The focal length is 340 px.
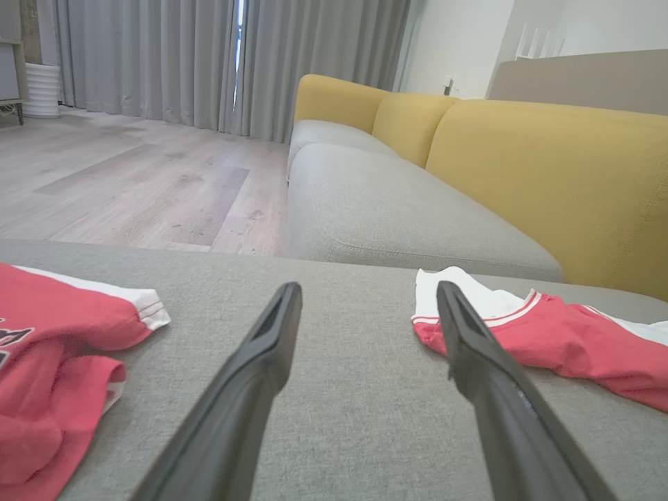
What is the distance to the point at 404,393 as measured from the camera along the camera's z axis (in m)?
0.226

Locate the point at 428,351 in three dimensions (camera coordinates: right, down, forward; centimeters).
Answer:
(7.7, 8.3, 26.8)

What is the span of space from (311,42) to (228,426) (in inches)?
146.54

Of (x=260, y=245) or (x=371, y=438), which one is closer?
(x=371, y=438)

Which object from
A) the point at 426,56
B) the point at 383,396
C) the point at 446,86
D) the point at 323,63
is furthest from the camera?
the point at 323,63

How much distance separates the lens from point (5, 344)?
0.552ft

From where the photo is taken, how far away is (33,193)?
1385 millimetres

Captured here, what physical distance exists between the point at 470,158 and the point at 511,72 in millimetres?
696

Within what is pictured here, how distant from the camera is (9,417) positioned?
14.9 centimetres

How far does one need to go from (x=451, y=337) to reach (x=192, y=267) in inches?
12.59

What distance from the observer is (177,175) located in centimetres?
192.0

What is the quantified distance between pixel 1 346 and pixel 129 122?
344.9 cm

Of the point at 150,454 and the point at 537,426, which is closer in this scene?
the point at 537,426

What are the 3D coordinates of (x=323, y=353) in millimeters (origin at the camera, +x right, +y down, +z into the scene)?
(-8, 76, 252)

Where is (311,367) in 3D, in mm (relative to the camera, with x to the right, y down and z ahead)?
(-15, 82, 237)

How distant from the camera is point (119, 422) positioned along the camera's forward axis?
0.604 ft

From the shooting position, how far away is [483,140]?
3.840ft

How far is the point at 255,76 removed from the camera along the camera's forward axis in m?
3.303

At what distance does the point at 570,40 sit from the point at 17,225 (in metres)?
2.356

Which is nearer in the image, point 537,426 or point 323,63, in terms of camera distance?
point 537,426

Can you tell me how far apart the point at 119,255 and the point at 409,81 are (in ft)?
10.227

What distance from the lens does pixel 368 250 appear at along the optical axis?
0.593 m

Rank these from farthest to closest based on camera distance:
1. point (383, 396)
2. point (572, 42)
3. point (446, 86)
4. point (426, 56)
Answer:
point (426, 56) → point (446, 86) → point (572, 42) → point (383, 396)
